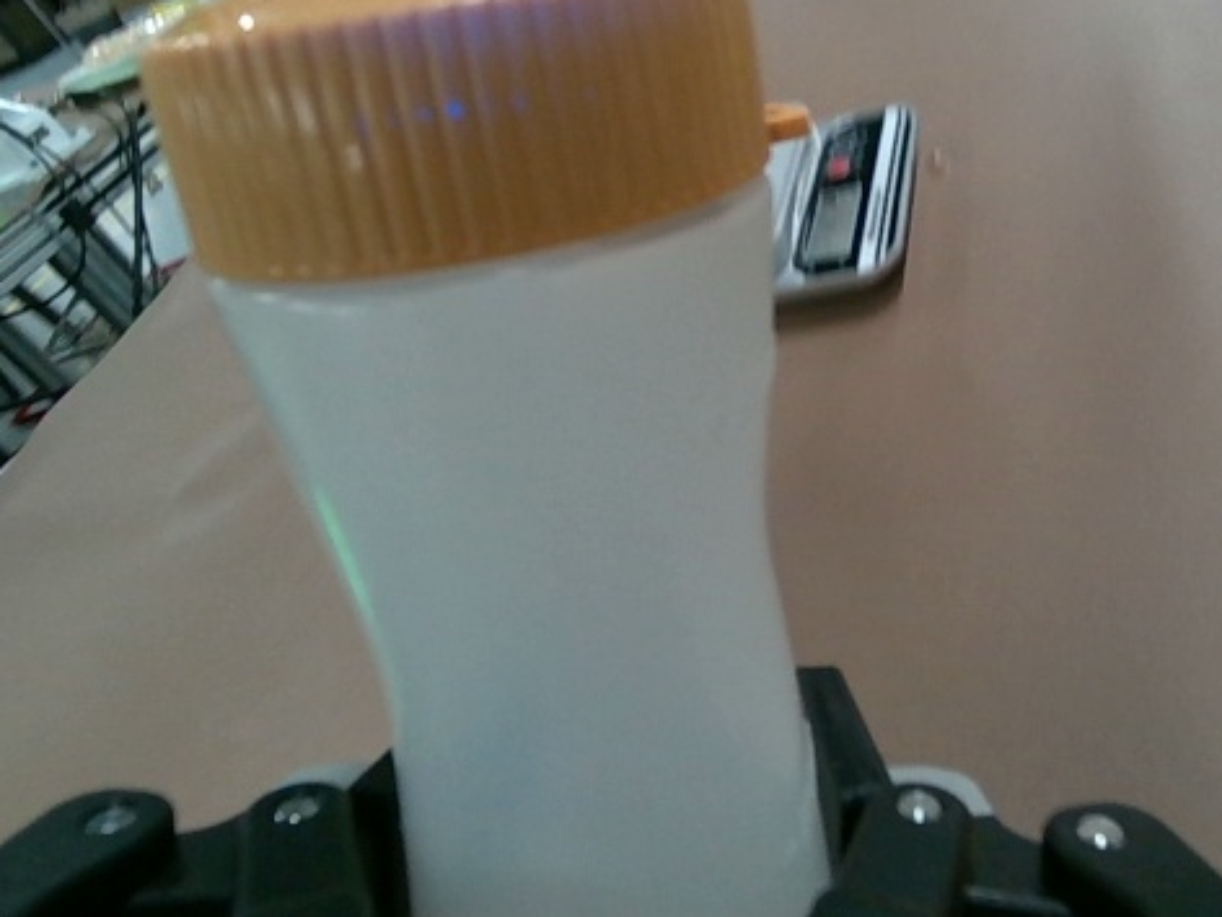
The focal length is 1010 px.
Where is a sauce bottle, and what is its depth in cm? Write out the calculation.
Position in the image: (542, 506)
Endpoints: (253, 369), (772, 330)
Size in pixels = sqrt((772 - 253)**2 + (369 - 330)**2) = 520 px
True size ~ 4.6 cm
Distance from the camera = focal length * true size / size in pixels = 1010 * 4.6 / 520 = 8.9 cm
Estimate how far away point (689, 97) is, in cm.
8.0
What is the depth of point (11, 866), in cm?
9.9
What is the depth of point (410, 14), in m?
0.069
